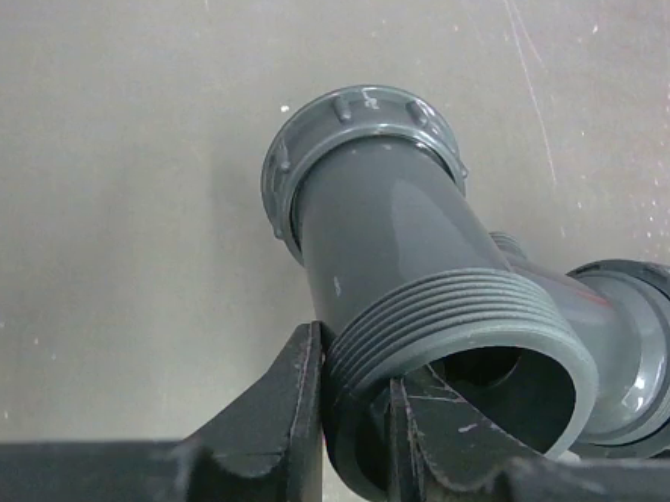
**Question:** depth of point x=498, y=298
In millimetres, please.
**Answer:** Roughly 116 millimeters

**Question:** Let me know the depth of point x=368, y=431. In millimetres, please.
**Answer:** Roughly 116 millimeters

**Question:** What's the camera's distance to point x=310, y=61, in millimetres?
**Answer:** Roughly 299 millimeters

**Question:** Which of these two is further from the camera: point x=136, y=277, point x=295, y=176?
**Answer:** Point x=136, y=277

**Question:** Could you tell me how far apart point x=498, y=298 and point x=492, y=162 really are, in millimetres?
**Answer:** Roughly 239 millimeters

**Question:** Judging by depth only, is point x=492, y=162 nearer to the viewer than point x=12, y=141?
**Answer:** No

